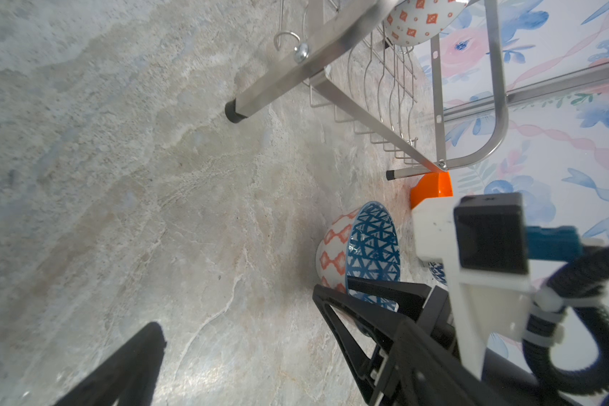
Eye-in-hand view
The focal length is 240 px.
**Tell me the sideways distance I'd have to cover to line up with the rack near (351, 33).
1. left: 3.3 centimetres
2. right: 3.3 centimetres**
2

**Would a 3 centimetres advance of the TCP along its approach vector fall short of the rack near (351, 33)?
1. No
2. Yes**
2

